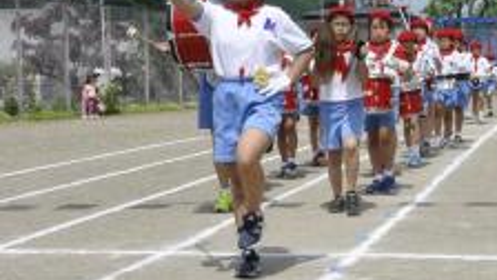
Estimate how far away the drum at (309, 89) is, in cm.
1522.7
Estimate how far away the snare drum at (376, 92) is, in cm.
1241.4
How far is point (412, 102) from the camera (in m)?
14.824
